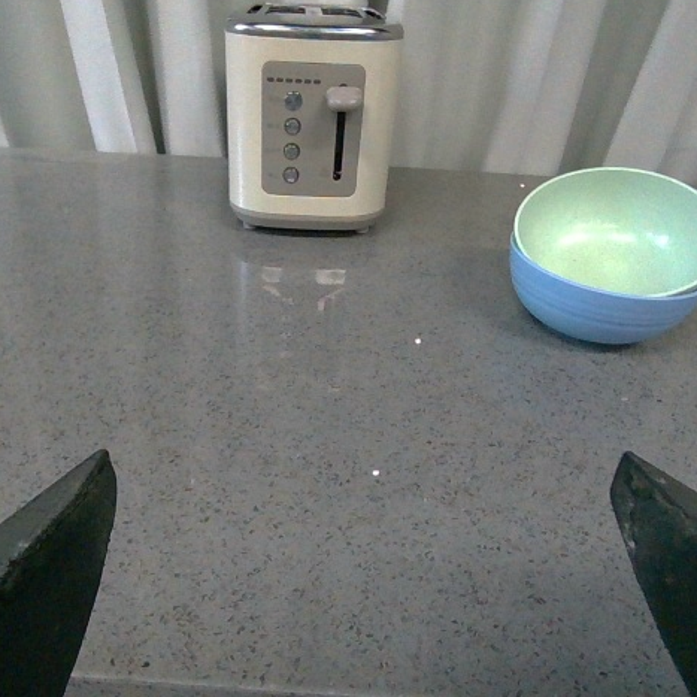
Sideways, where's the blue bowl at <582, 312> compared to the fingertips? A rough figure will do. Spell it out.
seven inches right
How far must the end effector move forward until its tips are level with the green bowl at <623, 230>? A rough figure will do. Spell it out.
fourteen inches
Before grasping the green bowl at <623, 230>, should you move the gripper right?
yes
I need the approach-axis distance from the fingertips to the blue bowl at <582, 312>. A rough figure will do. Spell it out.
eleven inches
